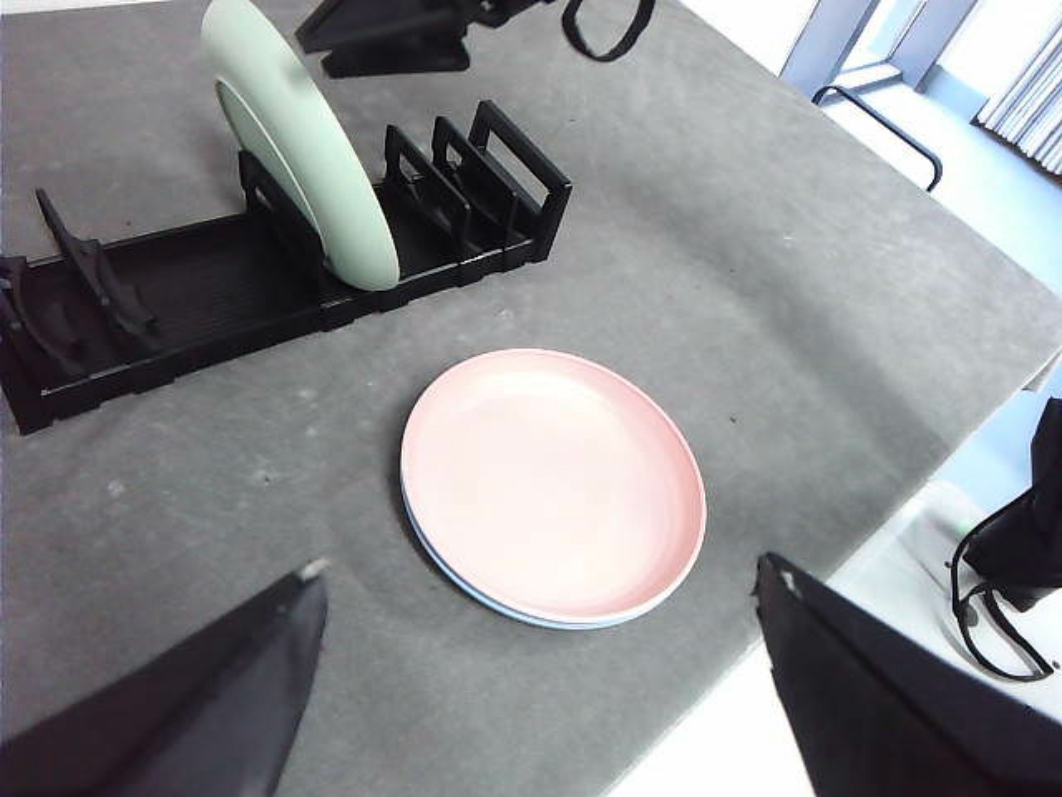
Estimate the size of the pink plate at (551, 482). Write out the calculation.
Real span ≈ 20.2 cm
Opposite edges: (410, 415), (694, 557)
Span in pixels = √((694 - 410)² + (557 - 415)²) = 318 px
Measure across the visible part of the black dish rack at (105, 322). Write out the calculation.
Real span ≈ 13.4 cm
Opposite edges: (241, 151), (302, 334)
Span in pixels = √((302 - 241)² + (334 - 151)²) = 193 px
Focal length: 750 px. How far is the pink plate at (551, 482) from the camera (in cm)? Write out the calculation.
Distance from the camera = focal length × real span / span in pixels = 750 × 20.2 / 318 = 47.6 cm
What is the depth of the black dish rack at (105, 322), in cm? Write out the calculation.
Distance from the camera = focal length × real span / span in pixels = 750 × 13.4 / 193 = 52.1 cm
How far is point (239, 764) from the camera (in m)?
0.095
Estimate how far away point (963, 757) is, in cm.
7.0
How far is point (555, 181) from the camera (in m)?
0.601
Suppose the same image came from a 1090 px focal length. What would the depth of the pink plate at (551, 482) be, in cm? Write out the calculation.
Distance from the camera = focal length × real span / span in pixels = 1090 × 20.2 / 318 = 69.2 cm
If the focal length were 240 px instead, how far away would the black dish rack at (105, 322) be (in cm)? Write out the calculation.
Distance from the camera = focal length × real span / span in pixels = 240 × 13.4 / 193 = 16.7 cm
